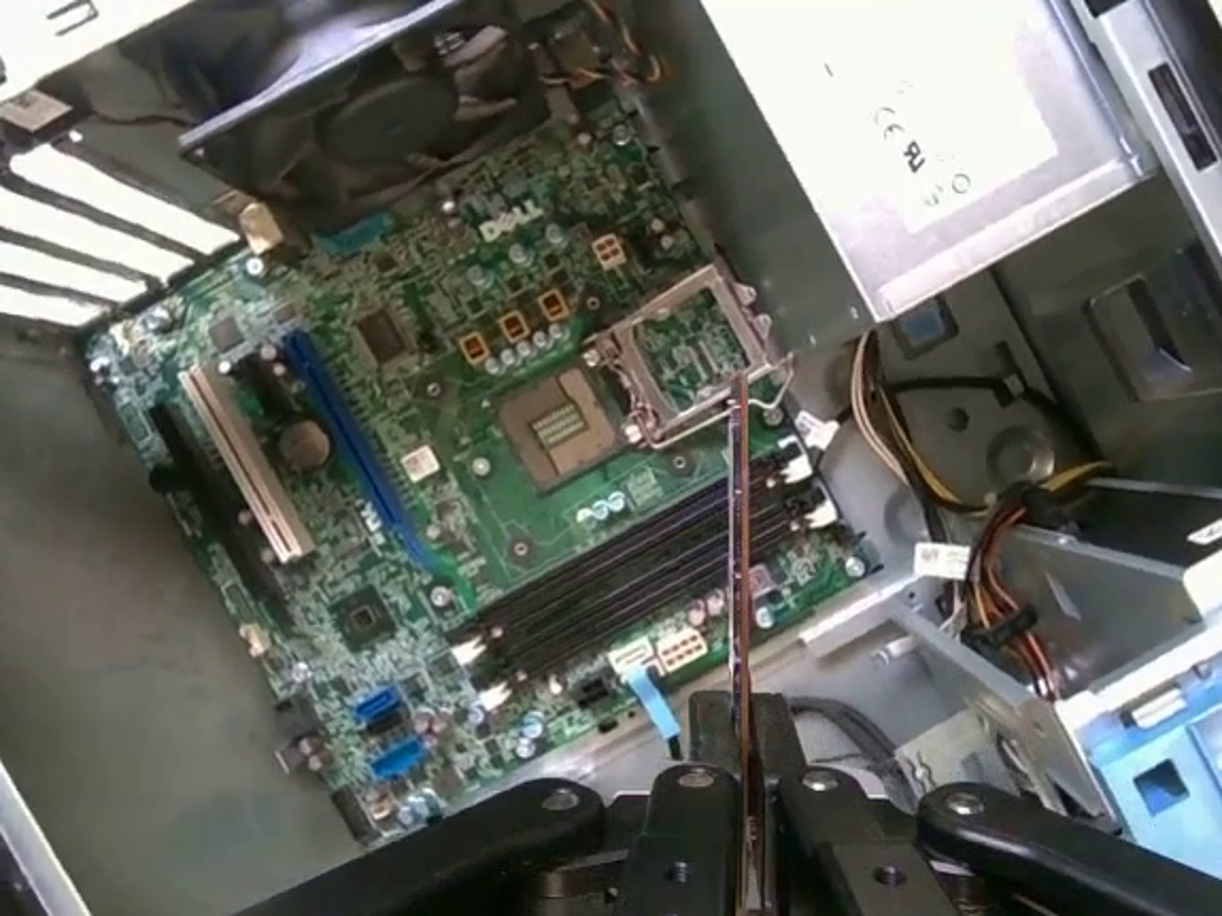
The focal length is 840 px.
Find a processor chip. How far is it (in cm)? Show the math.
Pixel: (559, 428)
Edges: (533, 382), (583, 469)
Apparent size = √((583 − 533)² + (469 − 382)²) = 100 px
True size ≈ 4.1 cm
Distance from the camera = focal length × true size ÷ apparent size = 840 × 4.1 ÷ 100 = 34.4 cm
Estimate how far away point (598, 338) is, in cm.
34.4
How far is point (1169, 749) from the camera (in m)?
0.20
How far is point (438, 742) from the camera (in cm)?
35.1
